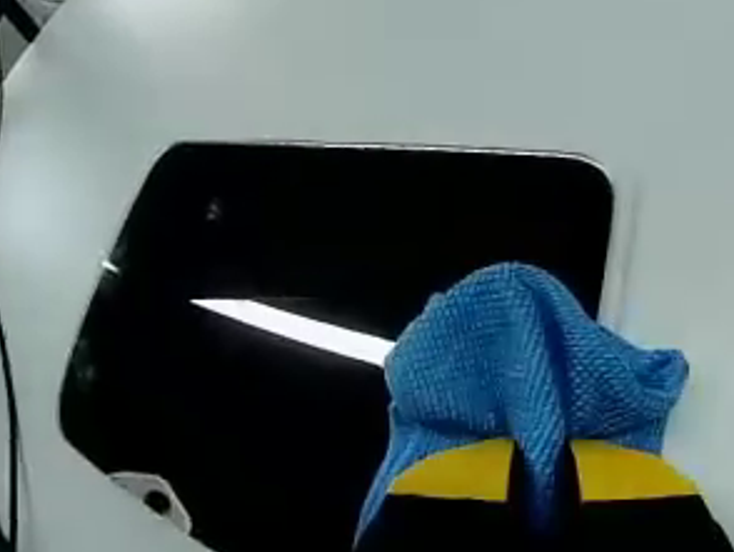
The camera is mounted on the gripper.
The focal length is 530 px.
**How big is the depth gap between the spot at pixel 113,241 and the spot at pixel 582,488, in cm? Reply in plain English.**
My estimate is 17.8 cm.

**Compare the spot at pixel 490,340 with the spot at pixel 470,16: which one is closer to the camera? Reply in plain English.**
It looks like the spot at pixel 490,340 is nearer.

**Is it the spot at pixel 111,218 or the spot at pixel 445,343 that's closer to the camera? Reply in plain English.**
Looks like the spot at pixel 445,343.

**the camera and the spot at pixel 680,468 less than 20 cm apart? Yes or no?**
Yes.

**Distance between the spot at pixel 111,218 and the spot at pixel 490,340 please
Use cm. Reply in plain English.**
I'd say 23.9 cm.

